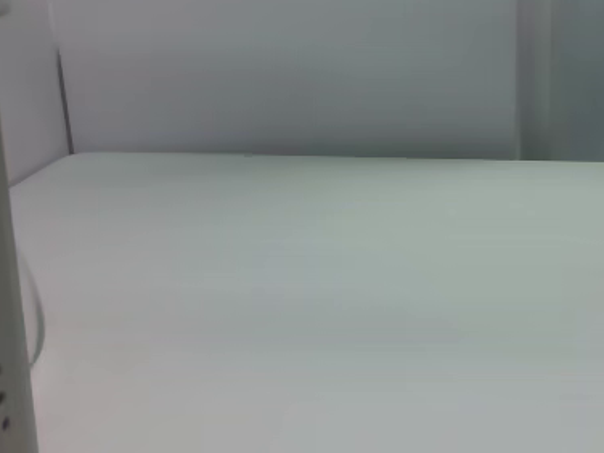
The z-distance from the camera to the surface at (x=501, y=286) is 54.8 centimeters.
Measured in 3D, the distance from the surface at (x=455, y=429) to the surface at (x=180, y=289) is 21.1 centimeters.
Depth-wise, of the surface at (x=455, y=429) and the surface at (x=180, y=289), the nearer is the surface at (x=455, y=429).
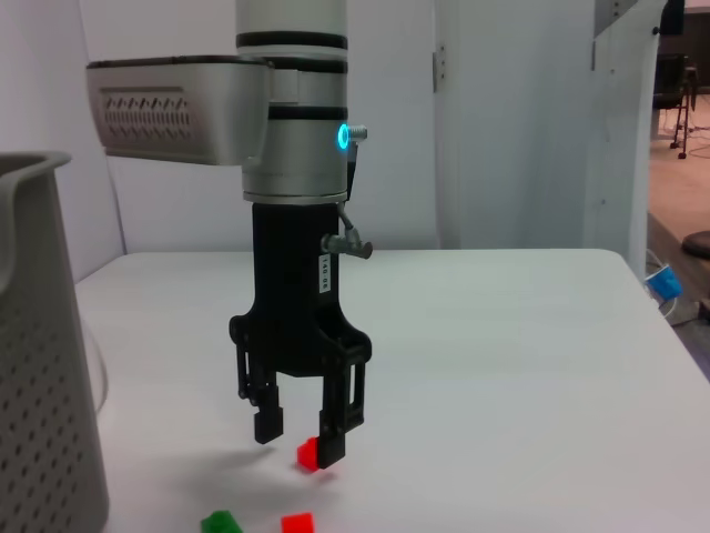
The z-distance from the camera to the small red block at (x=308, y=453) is 38.7 centimeters.
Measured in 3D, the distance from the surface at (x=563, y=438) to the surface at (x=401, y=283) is 29.4 centimeters.
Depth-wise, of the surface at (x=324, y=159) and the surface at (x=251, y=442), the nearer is the surface at (x=324, y=159).
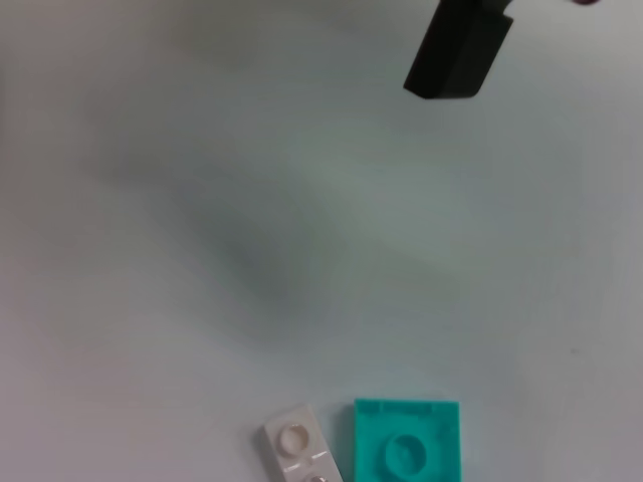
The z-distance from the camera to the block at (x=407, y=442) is 18.7 centimeters.
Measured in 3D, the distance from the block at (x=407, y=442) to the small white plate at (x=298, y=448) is 3.3 centimeters.
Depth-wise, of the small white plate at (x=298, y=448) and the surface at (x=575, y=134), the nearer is the small white plate at (x=298, y=448).
